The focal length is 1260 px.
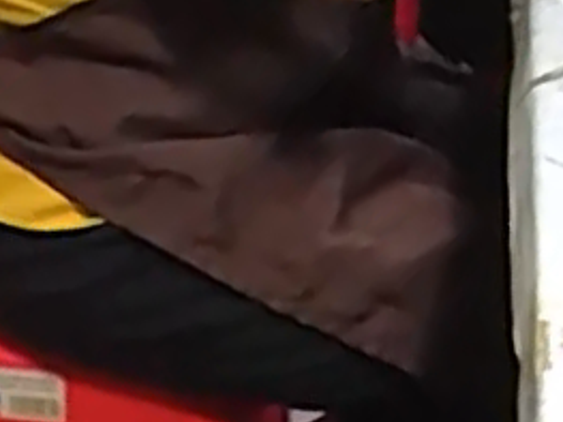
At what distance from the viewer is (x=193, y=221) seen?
662mm

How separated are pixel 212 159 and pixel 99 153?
5.8 centimetres

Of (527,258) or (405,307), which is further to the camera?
(405,307)

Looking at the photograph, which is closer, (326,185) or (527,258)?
(527,258)

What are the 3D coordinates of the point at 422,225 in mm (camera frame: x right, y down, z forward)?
(80, 8, 711)

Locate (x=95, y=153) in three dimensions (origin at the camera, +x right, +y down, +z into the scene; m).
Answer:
(-0.094, -0.029, 0.654)

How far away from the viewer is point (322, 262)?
0.683 m

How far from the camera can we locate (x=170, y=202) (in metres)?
0.660

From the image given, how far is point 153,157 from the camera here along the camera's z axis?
657 millimetres

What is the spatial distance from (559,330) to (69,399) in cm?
43.8

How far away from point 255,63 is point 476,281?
16.7 cm

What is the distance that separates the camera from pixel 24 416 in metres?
0.787

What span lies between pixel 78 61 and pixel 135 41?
3.0 cm

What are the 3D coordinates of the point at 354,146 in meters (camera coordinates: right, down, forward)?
(0.043, -0.038, 0.738)

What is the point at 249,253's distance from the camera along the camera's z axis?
0.675m

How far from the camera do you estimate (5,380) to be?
30.26 inches

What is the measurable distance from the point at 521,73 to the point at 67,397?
36.2cm

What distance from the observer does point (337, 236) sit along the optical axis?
684 millimetres

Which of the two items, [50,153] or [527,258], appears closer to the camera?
[527,258]

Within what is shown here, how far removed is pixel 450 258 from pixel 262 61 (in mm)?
149

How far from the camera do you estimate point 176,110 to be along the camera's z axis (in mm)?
660
